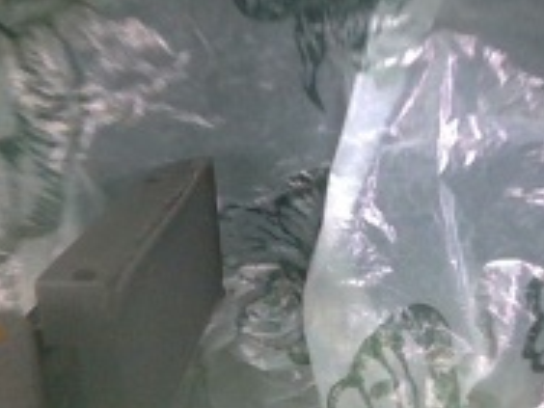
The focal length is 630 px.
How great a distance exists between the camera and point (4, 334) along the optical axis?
0.069 meters

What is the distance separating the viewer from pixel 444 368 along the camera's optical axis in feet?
0.344

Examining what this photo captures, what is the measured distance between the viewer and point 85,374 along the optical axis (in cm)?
7.5

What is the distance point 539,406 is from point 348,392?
33mm

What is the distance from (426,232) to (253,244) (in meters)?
0.041

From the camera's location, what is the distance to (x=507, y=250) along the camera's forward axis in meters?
0.100

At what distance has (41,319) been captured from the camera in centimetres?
7.3

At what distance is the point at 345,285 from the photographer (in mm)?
107

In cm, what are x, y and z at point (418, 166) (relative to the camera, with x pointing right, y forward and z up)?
(2.4, 9.9, 0.6)

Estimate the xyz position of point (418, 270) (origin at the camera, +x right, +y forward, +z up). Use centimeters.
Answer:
(2.5, 10.5, -1.1)

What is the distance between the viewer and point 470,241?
0.101 metres

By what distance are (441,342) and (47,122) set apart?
7.9cm

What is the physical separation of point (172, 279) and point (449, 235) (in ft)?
0.147

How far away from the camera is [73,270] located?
0.245ft

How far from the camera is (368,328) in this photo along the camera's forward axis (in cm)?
10.7

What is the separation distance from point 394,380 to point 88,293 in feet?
0.185

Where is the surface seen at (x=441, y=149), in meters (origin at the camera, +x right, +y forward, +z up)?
(0.027, 0.097, 0.009)
